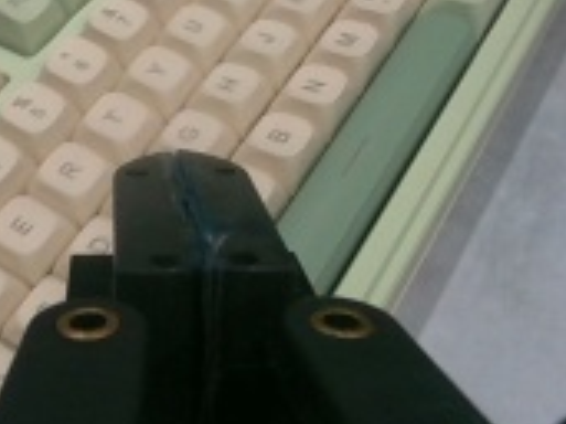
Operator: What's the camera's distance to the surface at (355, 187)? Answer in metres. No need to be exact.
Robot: 0.17
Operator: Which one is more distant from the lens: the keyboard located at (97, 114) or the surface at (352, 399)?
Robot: keyboard located at (97, 114)
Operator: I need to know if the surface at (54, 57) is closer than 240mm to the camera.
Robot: Yep
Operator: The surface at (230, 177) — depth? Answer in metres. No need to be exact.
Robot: 0.11
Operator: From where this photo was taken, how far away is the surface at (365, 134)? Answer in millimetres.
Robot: 180
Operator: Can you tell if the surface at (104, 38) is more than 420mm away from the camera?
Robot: Nope
